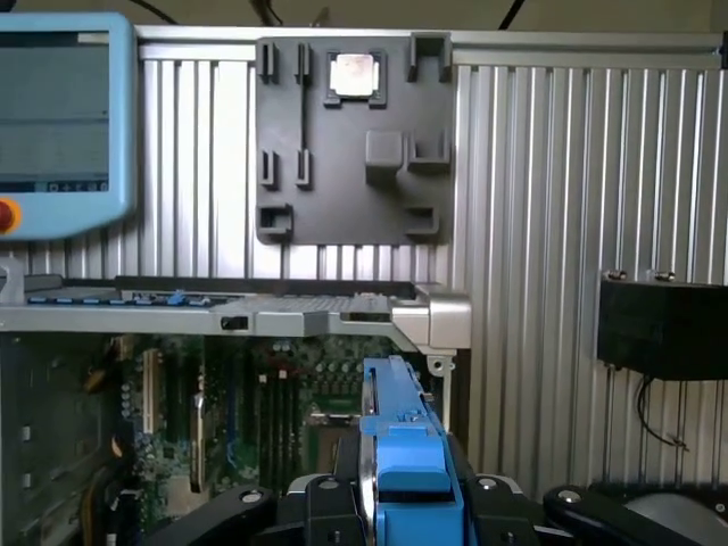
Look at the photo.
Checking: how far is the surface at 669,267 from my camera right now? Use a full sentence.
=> In this image, the depth of the surface at 669,267 is roughly 18.8 in.
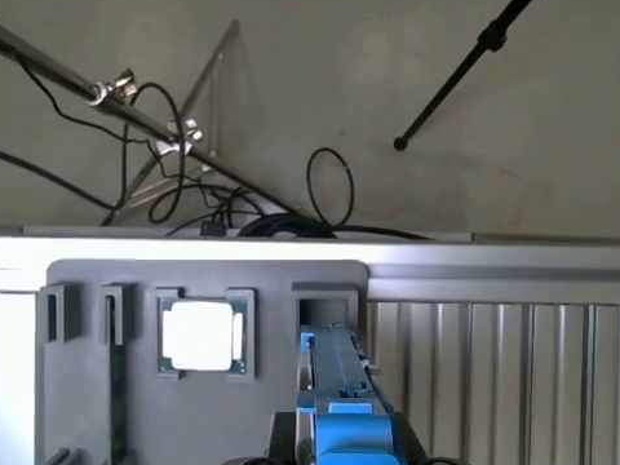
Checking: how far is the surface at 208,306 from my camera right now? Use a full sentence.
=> In this image, the depth of the surface at 208,306 is roughly 12.2 in.
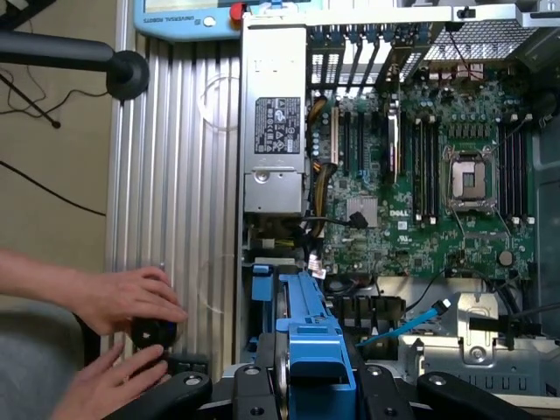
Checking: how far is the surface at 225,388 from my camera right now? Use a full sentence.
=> In this image, the depth of the surface at 225,388 is roughly 4.0 in.
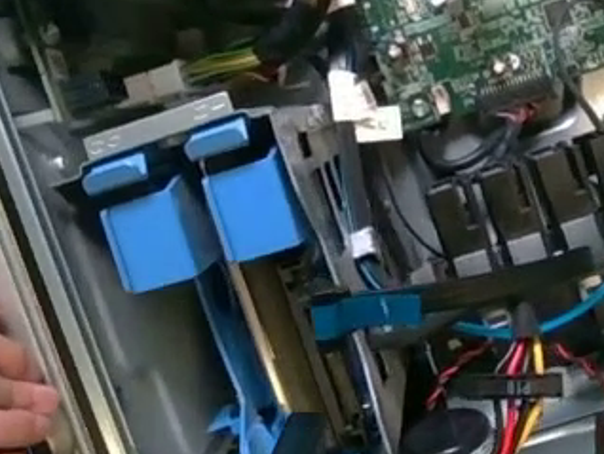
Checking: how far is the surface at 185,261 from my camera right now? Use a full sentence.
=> In this image, the depth of the surface at 185,261 is roughly 8.8 in.
